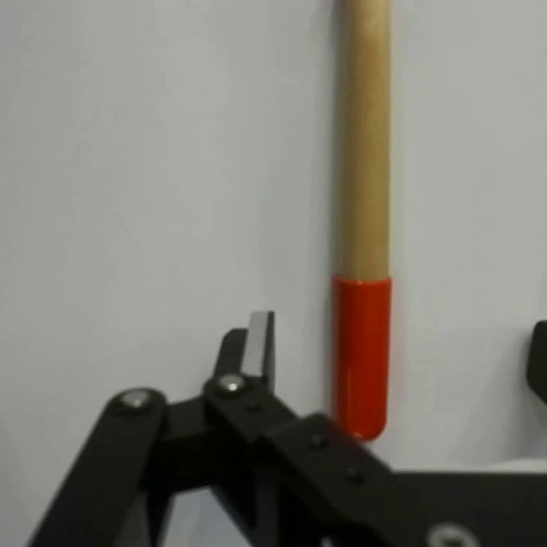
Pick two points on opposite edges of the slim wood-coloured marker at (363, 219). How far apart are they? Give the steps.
Real size ≈ 1.4 cm
Edges: (339, 219), (388, 219)
Size in pixels = 388 - 339 = 49 px
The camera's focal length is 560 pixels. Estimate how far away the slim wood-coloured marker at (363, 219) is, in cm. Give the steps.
Distance = focal length × real size / size in pixels = 560 × 1.4 / 49 = 16.0 cm
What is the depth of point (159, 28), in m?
0.17
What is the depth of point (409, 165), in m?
0.17
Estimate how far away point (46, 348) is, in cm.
19.9
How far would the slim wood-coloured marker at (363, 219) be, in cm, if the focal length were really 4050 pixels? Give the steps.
Distance = focal length × real size / size in pixels = 4050 × 1.4 / 49 = 115.7 cm
